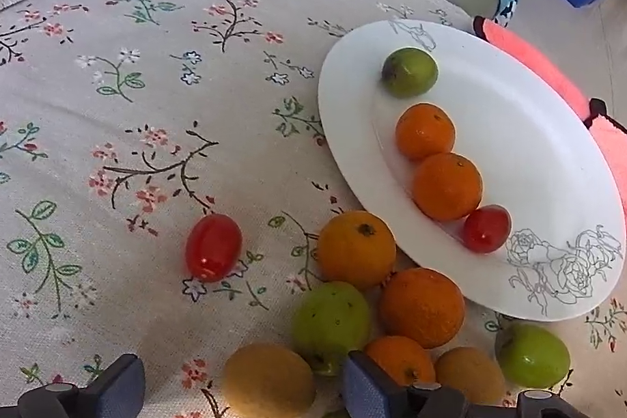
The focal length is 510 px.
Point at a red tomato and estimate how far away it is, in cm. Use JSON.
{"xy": [213, 245], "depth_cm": 18.3}
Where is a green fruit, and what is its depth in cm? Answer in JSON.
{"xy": [331, 322], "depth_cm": 17.0}
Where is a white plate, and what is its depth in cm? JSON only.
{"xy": [536, 156], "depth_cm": 27.7}
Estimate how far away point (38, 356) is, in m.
0.162
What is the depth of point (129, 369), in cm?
13.0
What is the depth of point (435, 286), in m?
0.186
